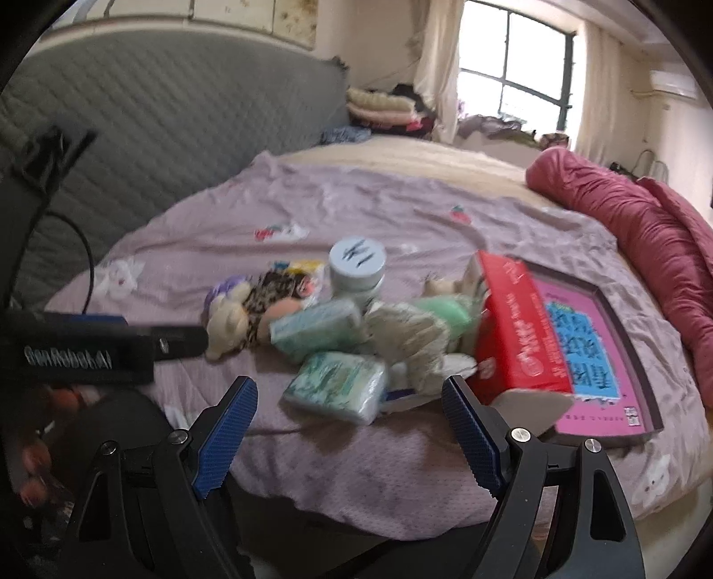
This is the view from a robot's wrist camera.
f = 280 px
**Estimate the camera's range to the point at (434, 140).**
212.2cm

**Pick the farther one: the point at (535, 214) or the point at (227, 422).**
the point at (535, 214)

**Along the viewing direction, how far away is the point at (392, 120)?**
162.6cm

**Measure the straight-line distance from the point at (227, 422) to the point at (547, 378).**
19.3cm

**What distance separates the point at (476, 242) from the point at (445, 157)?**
101.8cm

